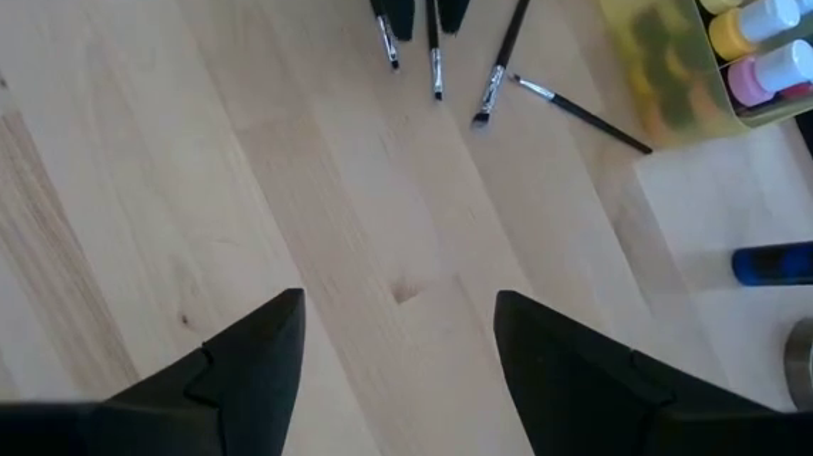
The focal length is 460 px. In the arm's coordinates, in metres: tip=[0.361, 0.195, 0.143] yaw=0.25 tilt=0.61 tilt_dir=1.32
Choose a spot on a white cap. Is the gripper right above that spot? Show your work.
White cap: at (785, 66)
Going straight down, the gripper lands at: (290, 311)
Offset right in the image ≈ 0.298 m
Offset up in the image ≈ 0.154 m
Image right, in the arm's axes = (cos(yaw), sin(yaw)) = (cos(0.25), sin(0.25)) = (0.969, 0.247)
Image up, in the arm's axes = (-sin(yaw), cos(yaw)) = (-0.247, 0.969)
Move = offset right × image right + offset up × image up = 0.298 × (0.969, 0.247) + 0.154 × (-0.247, 0.969) = (0.251, 0.223) m
Target = tip + move = (0.361, 0.195) + (0.251, 0.223) = (0.612, 0.418) m
Distance to move = √(0.251² + 0.223²) = 0.336 m
Lined up (within 0.02 m)? 0.336 ≥ 0.02, so no
